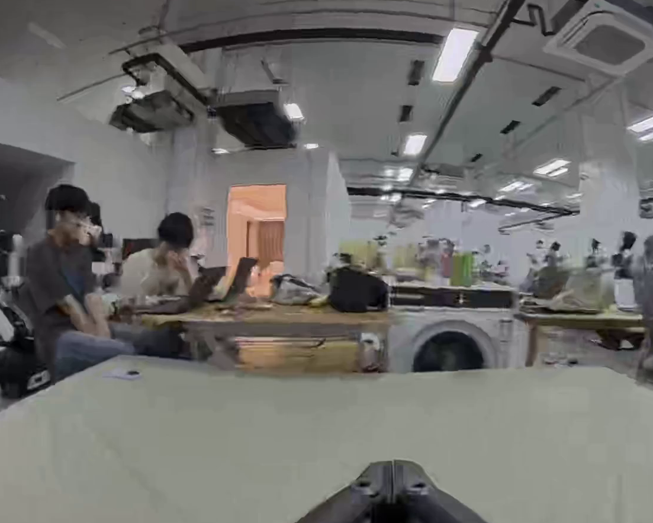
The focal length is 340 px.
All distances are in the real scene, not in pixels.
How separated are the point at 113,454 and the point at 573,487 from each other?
0.85 meters

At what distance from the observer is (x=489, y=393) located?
2.783 feet

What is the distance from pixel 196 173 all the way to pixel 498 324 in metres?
5.98

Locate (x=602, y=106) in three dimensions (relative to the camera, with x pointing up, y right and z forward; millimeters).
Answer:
(3514, 5373, 4927)

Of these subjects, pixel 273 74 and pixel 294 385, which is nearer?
pixel 294 385

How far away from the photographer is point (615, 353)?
117.06 inches

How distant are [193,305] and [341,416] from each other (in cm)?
85.7

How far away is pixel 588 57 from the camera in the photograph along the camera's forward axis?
2.41 metres

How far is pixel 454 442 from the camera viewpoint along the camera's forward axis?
1.928 ft

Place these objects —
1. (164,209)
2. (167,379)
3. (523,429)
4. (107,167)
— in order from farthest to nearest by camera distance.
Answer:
1. (164,209)
2. (107,167)
3. (167,379)
4. (523,429)

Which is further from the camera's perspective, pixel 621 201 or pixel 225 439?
pixel 621 201

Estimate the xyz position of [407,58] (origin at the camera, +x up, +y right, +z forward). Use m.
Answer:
(4.204, 1.431, 6.040)

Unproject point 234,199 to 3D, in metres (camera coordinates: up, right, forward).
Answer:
(1.229, -1.812, 6.515)

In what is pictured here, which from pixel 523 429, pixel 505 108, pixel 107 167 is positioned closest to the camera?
pixel 523 429

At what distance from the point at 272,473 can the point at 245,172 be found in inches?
256.19

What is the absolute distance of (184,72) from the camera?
391.1cm

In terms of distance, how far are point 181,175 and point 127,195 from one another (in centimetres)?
115.4

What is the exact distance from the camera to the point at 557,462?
451 mm

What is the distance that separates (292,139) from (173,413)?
6.38 m

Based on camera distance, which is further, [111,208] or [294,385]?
[111,208]

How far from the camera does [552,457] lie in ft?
1.55

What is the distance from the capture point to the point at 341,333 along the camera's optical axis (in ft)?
4.57

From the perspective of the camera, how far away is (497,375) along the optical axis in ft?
3.33
